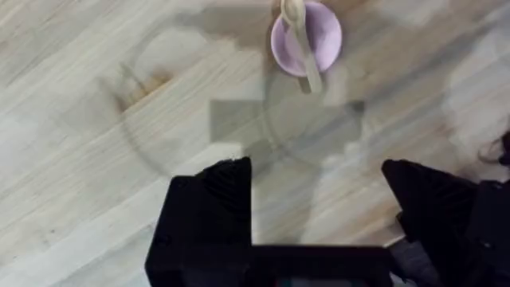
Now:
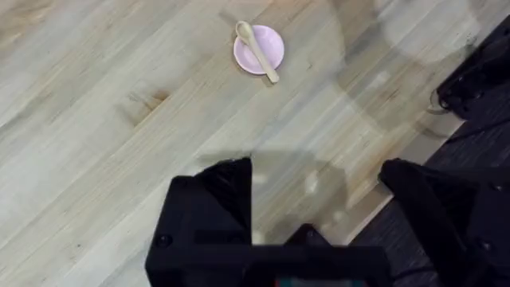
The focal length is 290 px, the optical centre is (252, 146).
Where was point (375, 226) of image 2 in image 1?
hidden
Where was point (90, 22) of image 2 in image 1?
out of view
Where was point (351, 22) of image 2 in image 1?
[442, 21]
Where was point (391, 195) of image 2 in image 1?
[403, 235]
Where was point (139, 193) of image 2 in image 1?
[124, 189]
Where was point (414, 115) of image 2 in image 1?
[464, 159]
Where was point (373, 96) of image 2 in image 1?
[427, 128]
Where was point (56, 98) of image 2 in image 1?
[13, 51]
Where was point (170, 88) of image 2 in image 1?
[174, 68]
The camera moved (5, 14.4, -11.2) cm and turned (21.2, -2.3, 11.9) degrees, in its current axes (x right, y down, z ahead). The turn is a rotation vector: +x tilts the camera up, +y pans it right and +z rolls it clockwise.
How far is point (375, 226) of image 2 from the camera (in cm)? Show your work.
Same point in image 1: hidden, so can't triangulate
Depth by eye ~ 118.9 cm
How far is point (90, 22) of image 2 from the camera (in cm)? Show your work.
Same point in image 1: out of view, so can't triangulate
Depth by eye ~ 45.4 cm
